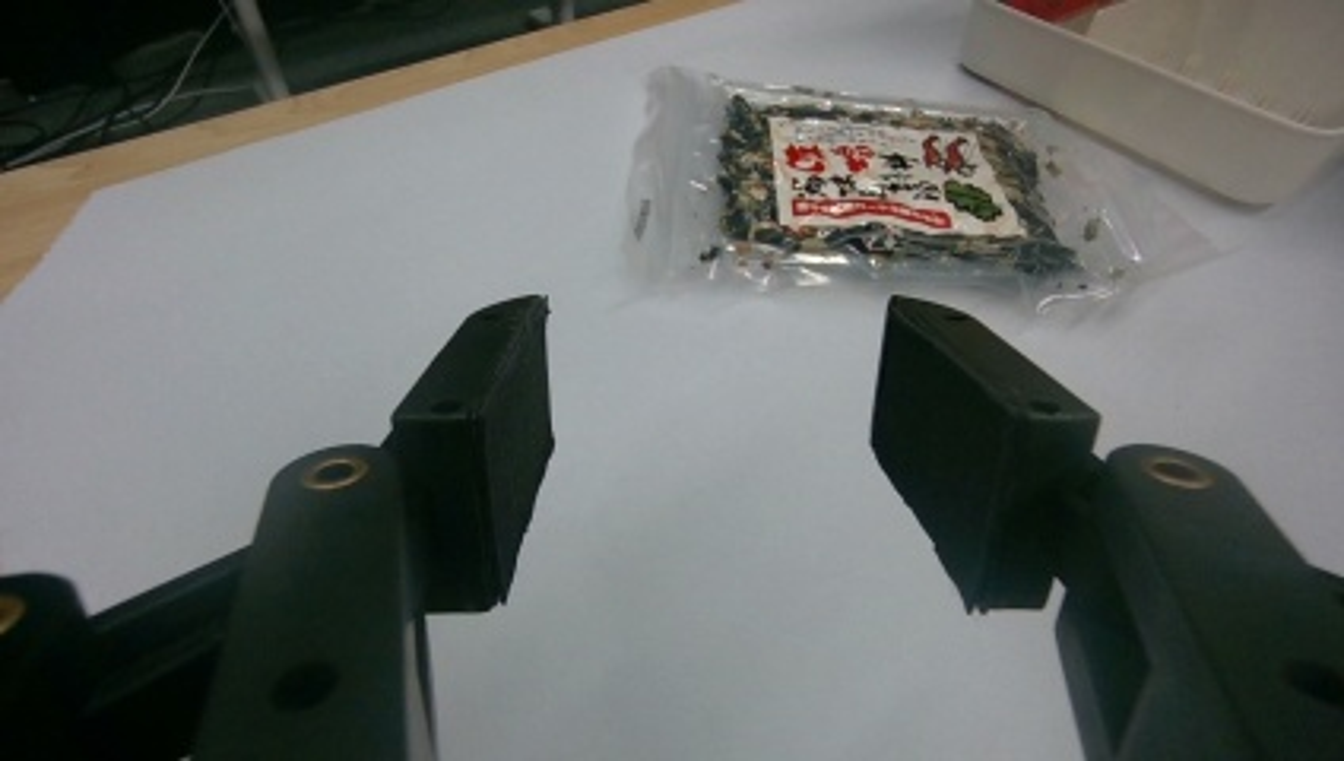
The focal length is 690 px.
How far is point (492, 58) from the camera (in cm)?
46.3
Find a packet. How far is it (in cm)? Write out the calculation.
Pixel: (803, 185)
Edge pixels: (634, 169), (1120, 216)
Size in pixels = √((1120 - 634)² + (216 - 169)²) = 488 px
Real size ≈ 25.3 cm
Depth = focal length × real size / size in pixels = 690 × 25.3 / 488 = 35.8 cm
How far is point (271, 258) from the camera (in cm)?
31.2
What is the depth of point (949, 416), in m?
0.090
